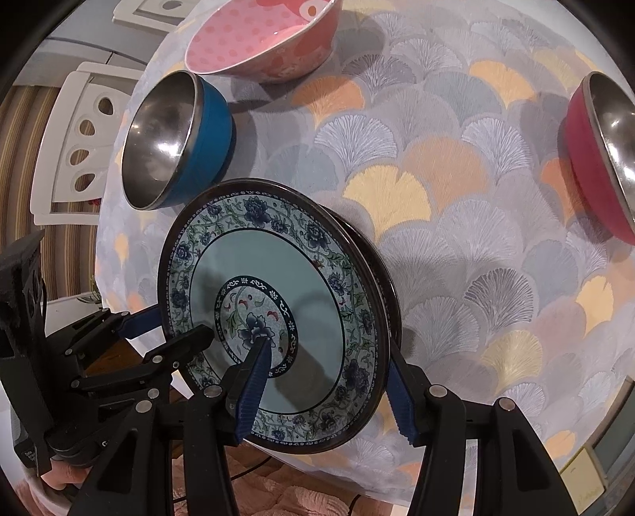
1. The point at x=158, y=109: how much farther than the point at x=272, y=187?
Options: 1.8 cm | 2.8 cm | 4.5 cm | 7.1 cm
2.8 cm
2. How far are the point at x=448, y=265 and the point at x=241, y=92 from each other?
Options: 22.2 cm | 37.9 cm
22.2 cm
3. I need to know which of the point at x=241, y=92 and the point at x=493, y=266 is farther from the camera.
Options: the point at x=493, y=266 | the point at x=241, y=92
the point at x=241, y=92
4. How far away from the viewer does the point at x=284, y=312 sit?
Options: 13.3 cm | 21.2 cm
13.3 cm
